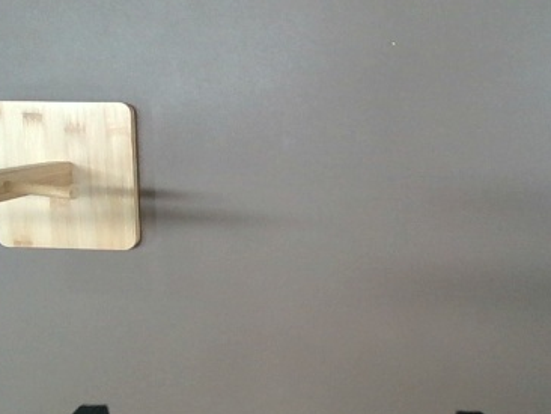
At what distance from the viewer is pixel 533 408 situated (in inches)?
25.20

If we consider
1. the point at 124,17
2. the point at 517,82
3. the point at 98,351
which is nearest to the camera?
the point at 517,82

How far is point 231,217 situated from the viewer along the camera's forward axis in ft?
2.128

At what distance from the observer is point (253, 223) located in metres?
0.647

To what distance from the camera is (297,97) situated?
0.620 m

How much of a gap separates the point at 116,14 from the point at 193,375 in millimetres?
408

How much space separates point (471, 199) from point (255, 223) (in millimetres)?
237

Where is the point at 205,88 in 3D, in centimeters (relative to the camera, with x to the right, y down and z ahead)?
(-7.3, -12.6, 63.1)

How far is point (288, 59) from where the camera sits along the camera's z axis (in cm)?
61.6

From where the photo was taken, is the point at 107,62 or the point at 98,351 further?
the point at 98,351

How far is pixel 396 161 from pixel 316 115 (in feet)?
0.323

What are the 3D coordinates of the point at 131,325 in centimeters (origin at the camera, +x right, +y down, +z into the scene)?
(-16.4, 13.8, 68.2)

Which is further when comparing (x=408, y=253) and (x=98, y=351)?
(x=98, y=351)

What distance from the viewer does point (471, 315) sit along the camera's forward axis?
633mm

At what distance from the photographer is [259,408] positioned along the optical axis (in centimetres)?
68.0

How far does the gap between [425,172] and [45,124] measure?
41.0 centimetres

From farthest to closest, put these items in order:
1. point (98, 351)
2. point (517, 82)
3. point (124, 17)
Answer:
1. point (98, 351)
2. point (124, 17)
3. point (517, 82)

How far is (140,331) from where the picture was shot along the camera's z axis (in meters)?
0.682

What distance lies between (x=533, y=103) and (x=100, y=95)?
460 mm

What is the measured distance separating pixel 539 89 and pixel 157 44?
40.3 centimetres

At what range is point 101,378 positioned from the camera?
697 millimetres

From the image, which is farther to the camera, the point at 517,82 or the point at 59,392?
the point at 59,392

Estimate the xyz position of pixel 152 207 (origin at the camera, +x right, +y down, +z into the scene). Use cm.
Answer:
(-13.4, 0.0, 65.7)
